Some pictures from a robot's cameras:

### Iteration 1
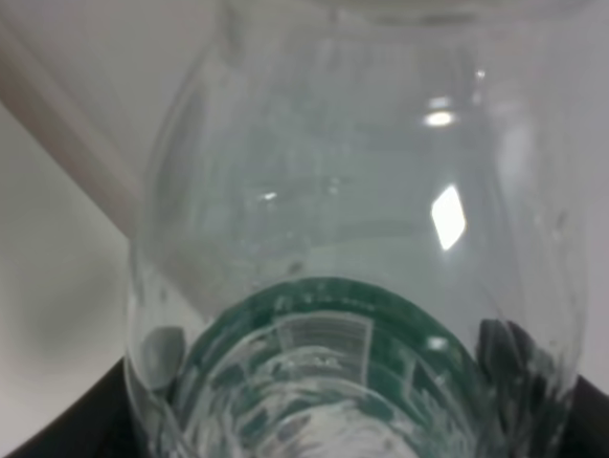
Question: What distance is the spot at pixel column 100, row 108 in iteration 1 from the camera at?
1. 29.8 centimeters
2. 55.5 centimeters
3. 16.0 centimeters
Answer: 1


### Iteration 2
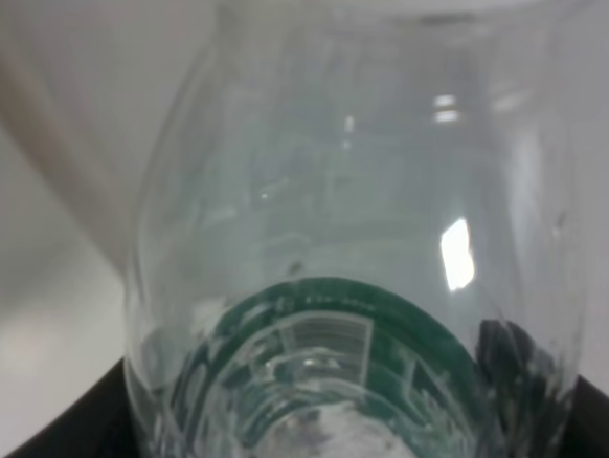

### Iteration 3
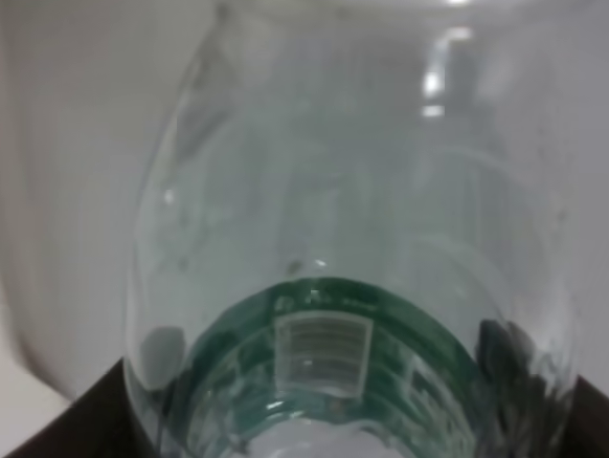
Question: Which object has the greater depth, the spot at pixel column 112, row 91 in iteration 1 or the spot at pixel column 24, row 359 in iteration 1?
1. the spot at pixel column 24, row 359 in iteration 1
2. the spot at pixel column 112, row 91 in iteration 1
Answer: 2


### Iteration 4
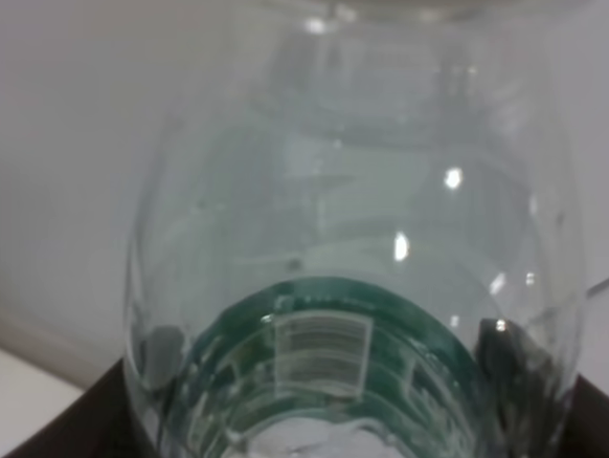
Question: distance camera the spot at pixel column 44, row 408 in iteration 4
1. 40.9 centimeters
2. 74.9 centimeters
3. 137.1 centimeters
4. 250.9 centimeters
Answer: 1

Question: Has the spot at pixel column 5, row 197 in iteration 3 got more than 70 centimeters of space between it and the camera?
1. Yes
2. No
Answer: 2

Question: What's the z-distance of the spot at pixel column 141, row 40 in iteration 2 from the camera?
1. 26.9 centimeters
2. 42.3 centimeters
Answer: 1

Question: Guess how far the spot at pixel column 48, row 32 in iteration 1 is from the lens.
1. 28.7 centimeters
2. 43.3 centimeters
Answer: 1

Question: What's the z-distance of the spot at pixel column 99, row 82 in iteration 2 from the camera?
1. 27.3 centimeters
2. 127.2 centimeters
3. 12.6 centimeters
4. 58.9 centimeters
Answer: 1

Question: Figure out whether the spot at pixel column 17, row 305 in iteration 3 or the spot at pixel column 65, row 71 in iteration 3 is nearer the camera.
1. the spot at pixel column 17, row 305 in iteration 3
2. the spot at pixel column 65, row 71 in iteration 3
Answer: 2

